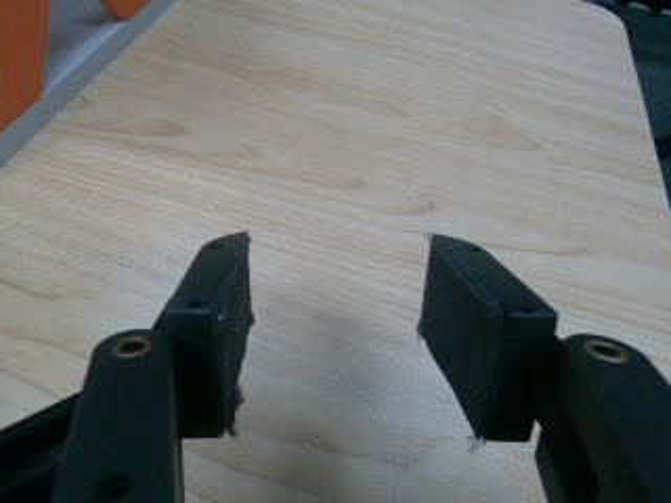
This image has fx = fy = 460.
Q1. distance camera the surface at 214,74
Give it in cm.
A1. 23.0 cm

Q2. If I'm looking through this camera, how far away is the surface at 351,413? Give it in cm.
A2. 14.3 cm

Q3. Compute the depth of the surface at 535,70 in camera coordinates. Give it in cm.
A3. 28.1 cm

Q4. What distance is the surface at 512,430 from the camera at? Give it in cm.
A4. 8.1 cm

